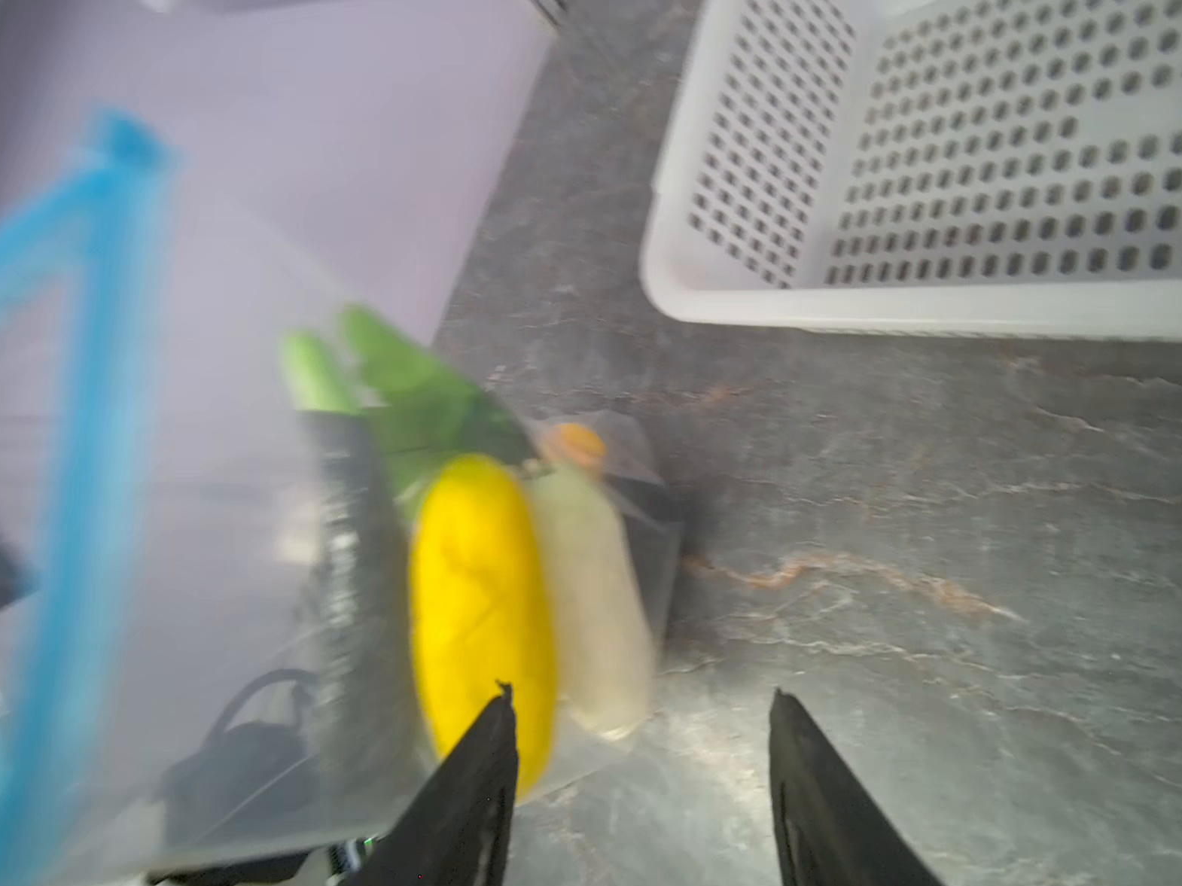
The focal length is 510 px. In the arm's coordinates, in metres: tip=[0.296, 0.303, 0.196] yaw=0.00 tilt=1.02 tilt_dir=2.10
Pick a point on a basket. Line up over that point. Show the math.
Basket: at (987, 167)
Spot straight below the gripper: (894, 671)
Error right in the picture ≈ 0.081 m
Error up in the picture ≈ 0.218 m
Picture right, in the arm's axes = (cos(yaw), sin(yaw)) = (cos(0.00), sin(0.00)) = (1.000, 0.000)
Picture up, in the arm's axes = (-sin(yaw), cos(yaw)) = (0.000, 1.000)
Move = error right · picture right + error up · picture up = 0.081 · (1.000, 0.000) + 0.218 · (0.000, 1.000) = (0.081, 0.218) m
Target = tip + move = (0.296, 0.303) + (0.081, 0.218) = (0.377, 0.521) m
Length of the move = √(0.081² + 0.218²) = 0.233 m
Lined up before moving (within 0.02 m)? 0.233 ≥ 0.02, so no
